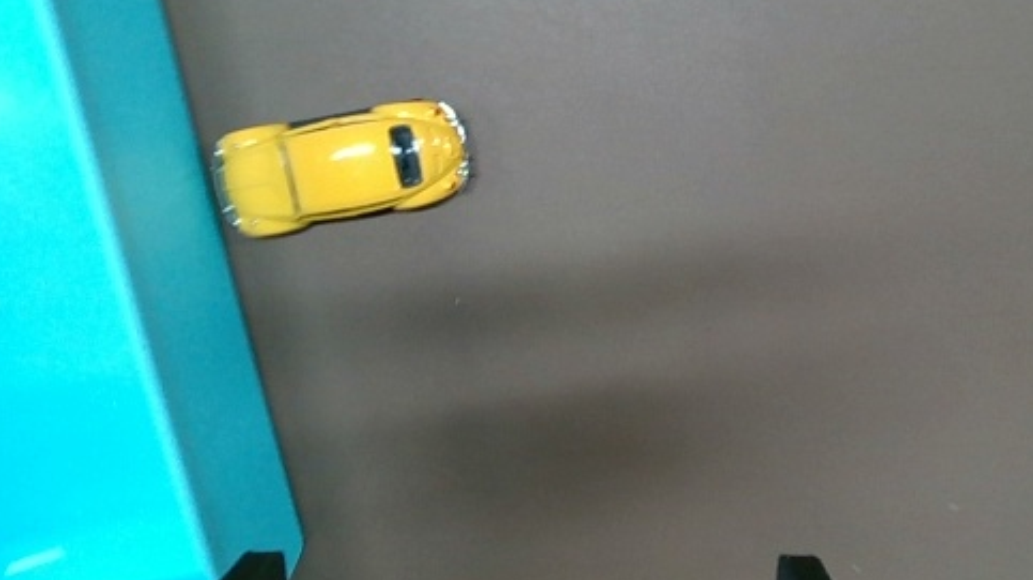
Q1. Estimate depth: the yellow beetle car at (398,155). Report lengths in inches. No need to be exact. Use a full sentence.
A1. The distance from the camera to the yellow beetle car at (398,155) is 14 in.

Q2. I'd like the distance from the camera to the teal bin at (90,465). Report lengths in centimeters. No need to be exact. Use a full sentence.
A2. From the viewpoint of this photo, the teal bin at (90,465) is 40 cm away.

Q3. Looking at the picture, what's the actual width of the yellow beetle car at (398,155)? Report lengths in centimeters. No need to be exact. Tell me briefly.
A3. The yellow beetle car at (398,155) is roughly 4 cm across.

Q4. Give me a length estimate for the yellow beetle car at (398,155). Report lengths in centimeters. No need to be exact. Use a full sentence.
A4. Taking its longest dimension, the yellow beetle car at (398,155) measures about 11 cm.

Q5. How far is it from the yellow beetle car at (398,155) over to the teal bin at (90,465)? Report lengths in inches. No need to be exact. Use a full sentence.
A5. The teal bin at (90,465) lies at a distance from the yellow beetle car at (398,155) of about 9 in.

